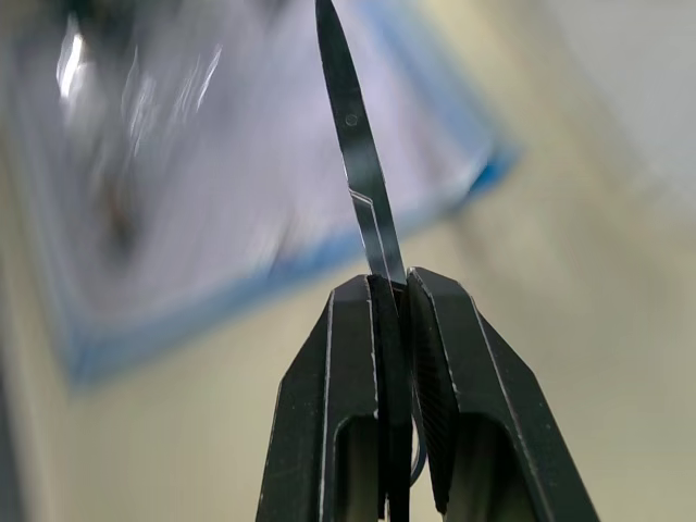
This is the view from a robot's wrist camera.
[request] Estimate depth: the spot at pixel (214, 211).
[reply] ~0.175 m
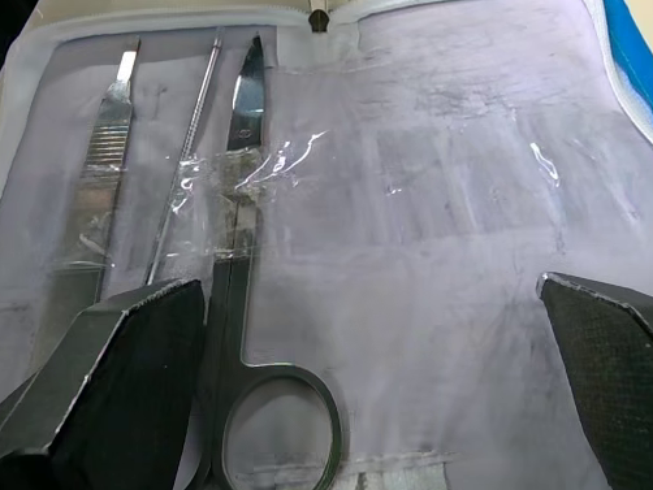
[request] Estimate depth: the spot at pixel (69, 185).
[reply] ~0.125 m
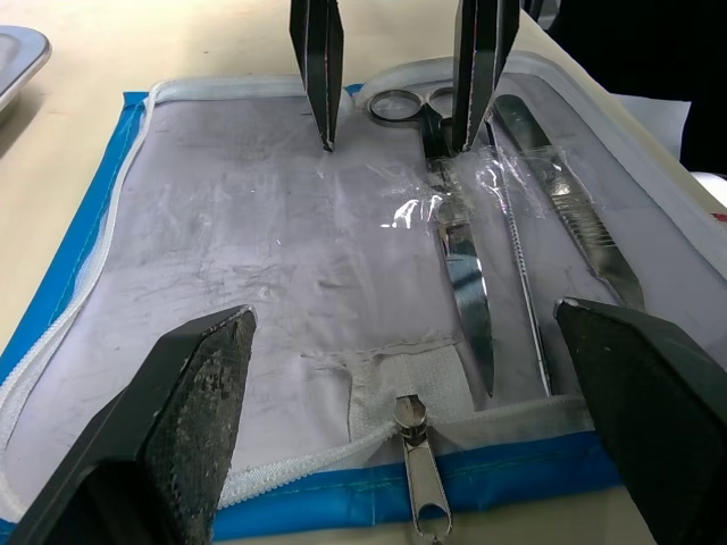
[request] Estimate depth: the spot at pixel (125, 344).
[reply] ~0.110 m
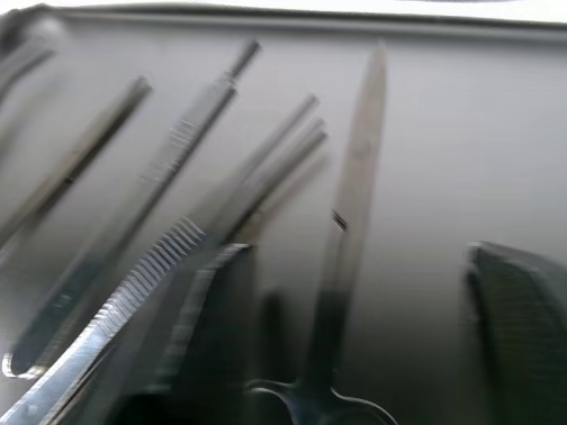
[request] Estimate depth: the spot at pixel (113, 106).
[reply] ~0.177 m
